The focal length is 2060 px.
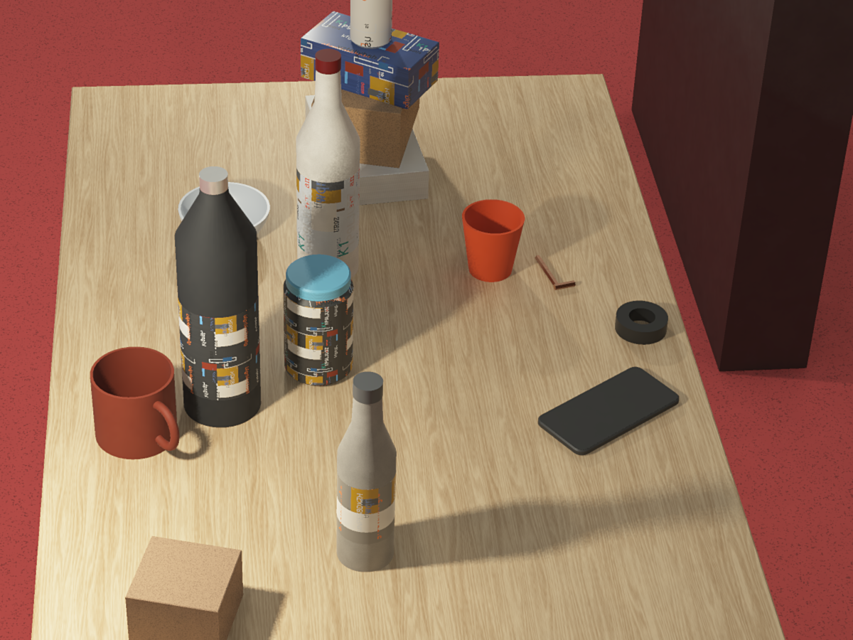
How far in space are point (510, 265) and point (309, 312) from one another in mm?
337

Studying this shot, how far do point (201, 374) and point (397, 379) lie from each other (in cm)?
24.6

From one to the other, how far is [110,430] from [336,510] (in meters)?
0.27

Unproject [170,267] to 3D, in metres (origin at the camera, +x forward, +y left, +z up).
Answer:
(2.544, 0.317, 0.065)

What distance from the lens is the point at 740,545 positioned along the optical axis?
7.150 ft

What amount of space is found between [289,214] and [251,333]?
0.42 meters

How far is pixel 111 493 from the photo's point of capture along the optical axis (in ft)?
7.26

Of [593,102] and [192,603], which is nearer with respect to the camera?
[192,603]

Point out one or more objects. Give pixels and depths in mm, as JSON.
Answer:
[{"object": "bottle", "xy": [366, 481], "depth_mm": 2055}, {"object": "hex key", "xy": [552, 278], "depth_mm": 2539}]

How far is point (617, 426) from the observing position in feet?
7.60

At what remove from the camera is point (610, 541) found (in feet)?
7.15

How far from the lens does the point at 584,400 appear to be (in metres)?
2.35

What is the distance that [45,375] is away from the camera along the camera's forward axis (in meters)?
3.58

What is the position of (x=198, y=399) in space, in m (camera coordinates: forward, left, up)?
(2.289, 0.254, -0.088)

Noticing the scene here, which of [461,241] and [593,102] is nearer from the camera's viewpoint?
[461,241]

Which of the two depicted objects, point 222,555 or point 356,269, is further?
point 356,269

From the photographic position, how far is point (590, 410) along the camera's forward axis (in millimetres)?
2337

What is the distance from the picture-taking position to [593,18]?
15.255 ft
